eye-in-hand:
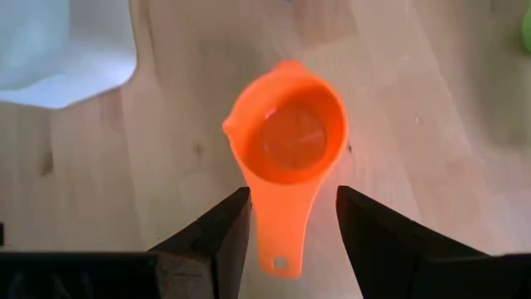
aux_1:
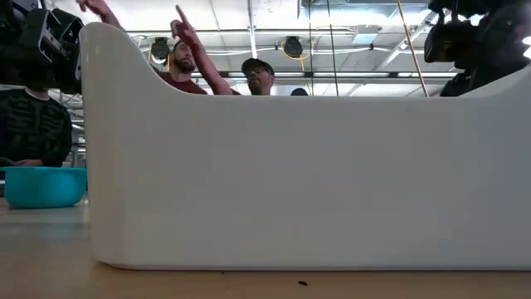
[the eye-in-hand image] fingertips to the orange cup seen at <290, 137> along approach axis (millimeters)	99
